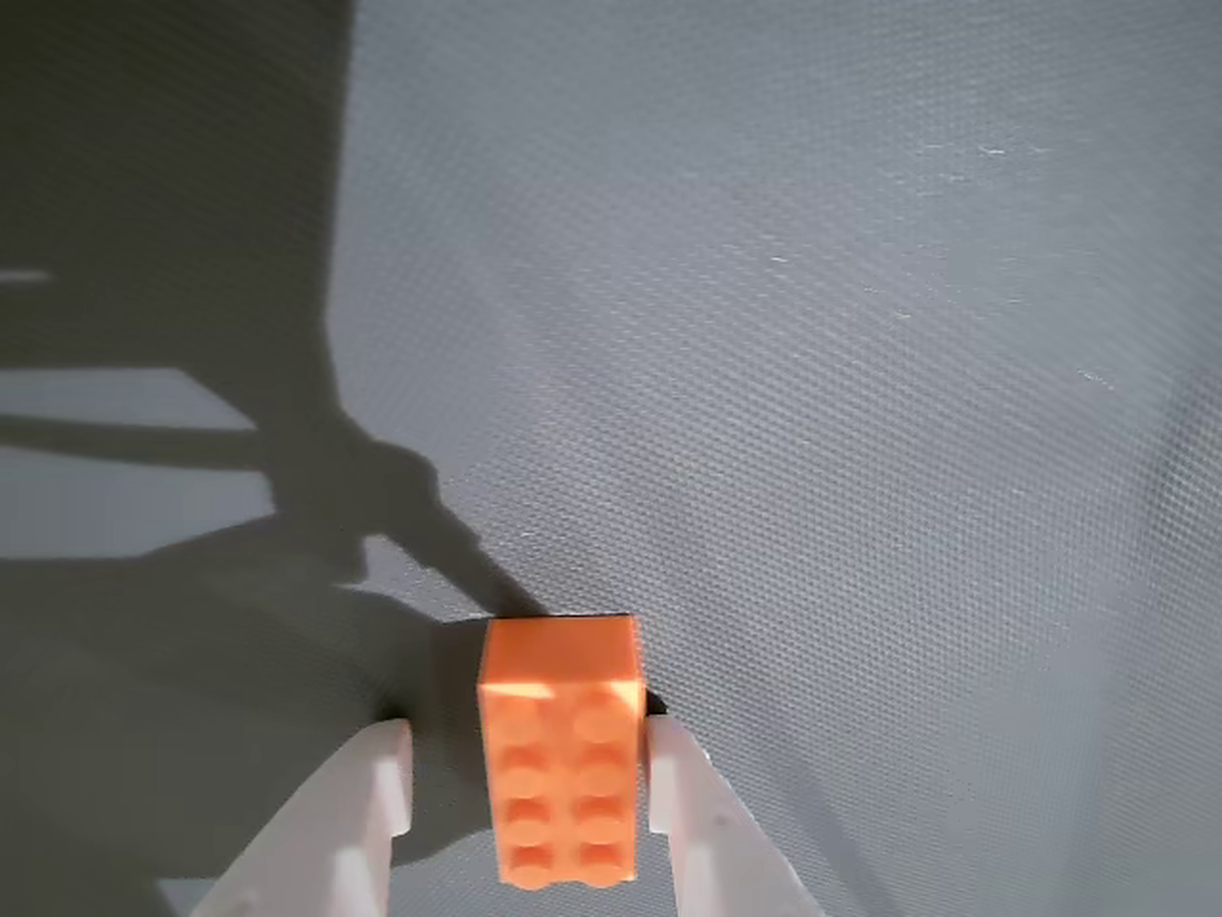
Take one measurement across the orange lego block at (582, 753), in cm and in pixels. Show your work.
Real span ≈ 2.2 cm
Opposite edges: (485, 753), (638, 753)
Span in pixels = 638 − 485 = 153 px
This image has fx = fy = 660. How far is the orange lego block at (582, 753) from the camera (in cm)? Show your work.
Depth = focal length × real span / span in pixels = 660 × 2.2 / 153 = 9.5 cm
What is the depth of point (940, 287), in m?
0.08
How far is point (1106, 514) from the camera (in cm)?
9.7
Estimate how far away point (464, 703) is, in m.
0.11
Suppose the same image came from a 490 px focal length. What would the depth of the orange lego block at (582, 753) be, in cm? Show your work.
Depth = focal length × real span / span in pixels = 490 × 2.2 / 153 = 7.0 cm
